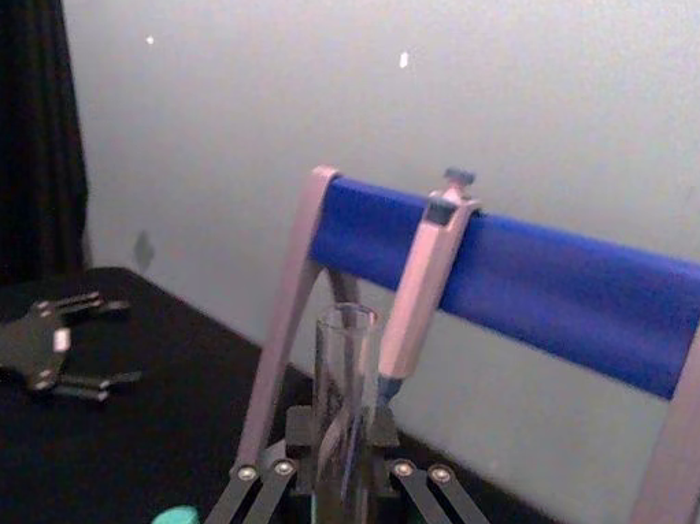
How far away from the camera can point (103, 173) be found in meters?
0.898

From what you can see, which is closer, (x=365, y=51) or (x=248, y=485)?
(x=248, y=485)

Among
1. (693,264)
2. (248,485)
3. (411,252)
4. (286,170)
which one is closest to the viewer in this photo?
(248,485)

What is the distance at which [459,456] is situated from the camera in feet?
1.734

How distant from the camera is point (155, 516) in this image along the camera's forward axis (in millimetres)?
418

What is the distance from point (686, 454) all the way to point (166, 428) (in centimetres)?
43.0

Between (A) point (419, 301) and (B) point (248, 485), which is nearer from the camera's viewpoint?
(B) point (248, 485)

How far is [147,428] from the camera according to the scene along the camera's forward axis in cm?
51.6

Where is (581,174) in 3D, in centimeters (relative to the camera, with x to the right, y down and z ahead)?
(16.8, -6.4, 40.2)

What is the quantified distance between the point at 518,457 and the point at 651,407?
126 mm

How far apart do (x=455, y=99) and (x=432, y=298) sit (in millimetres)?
200

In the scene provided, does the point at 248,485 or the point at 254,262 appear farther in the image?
the point at 254,262

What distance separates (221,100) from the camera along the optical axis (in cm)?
65.4

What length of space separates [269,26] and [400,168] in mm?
226

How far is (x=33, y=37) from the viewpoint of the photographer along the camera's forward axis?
83.9 cm

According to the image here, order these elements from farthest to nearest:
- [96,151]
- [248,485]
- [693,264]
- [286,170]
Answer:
1. [96,151]
2. [286,170]
3. [693,264]
4. [248,485]

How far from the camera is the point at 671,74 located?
35.3cm

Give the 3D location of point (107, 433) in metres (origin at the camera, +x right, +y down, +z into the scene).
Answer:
(-0.232, 0.164, 0.502)

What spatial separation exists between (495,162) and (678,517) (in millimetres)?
272

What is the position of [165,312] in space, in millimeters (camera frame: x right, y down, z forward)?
(-265, 73, 757)

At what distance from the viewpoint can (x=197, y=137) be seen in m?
0.702

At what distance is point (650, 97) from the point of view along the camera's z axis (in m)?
0.363

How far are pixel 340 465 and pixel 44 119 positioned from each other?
0.952 meters
